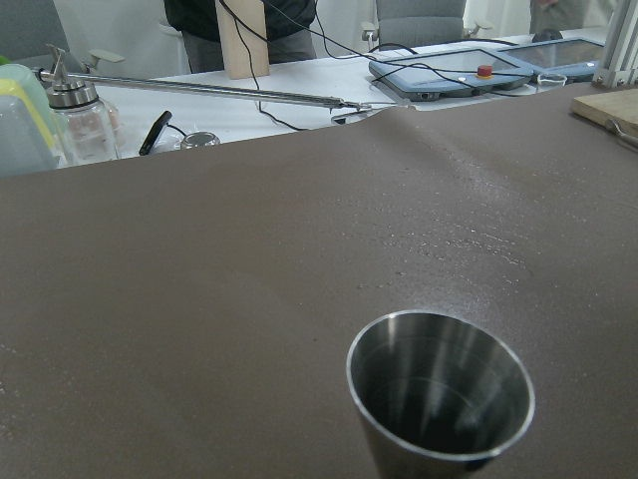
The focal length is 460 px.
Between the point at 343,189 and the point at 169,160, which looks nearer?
the point at 343,189

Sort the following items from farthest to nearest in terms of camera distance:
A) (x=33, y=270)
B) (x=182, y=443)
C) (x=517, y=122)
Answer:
(x=517, y=122)
(x=33, y=270)
(x=182, y=443)

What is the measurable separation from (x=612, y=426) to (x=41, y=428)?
0.958 ft

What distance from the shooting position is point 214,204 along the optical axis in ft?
1.372

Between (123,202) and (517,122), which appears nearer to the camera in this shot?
(123,202)

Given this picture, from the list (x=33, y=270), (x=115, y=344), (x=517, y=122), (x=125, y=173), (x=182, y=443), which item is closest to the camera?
(x=182, y=443)

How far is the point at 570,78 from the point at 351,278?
887 millimetres

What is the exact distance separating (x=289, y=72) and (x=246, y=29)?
14.1cm

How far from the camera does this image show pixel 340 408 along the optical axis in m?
0.245

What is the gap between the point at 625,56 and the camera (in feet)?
2.034

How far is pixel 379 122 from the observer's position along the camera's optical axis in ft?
1.846

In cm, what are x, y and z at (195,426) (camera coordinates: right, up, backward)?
(-6.3, -9.5, -23.8)

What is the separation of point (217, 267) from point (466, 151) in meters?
0.300

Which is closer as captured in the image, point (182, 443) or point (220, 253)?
point (182, 443)

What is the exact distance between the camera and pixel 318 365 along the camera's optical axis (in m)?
0.268

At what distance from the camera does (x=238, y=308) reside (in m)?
0.307

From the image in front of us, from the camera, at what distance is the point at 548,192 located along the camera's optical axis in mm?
422

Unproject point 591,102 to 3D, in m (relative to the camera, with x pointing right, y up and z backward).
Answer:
(0.330, 0.170, -0.560)

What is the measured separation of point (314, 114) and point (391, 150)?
406mm

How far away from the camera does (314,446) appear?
0.749ft

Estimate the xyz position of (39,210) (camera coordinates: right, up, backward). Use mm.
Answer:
(-252, 29, -416)

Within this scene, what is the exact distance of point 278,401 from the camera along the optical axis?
0.817 feet

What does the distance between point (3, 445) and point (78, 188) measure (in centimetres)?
27.7
